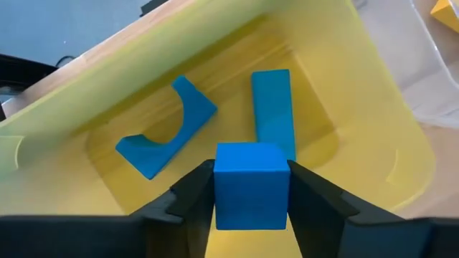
<question>Quick sanity check: is the yellow bin @ (373, 101) closer than 4.4 centimeters to the end effector tips?</question>
<answer>No</answer>
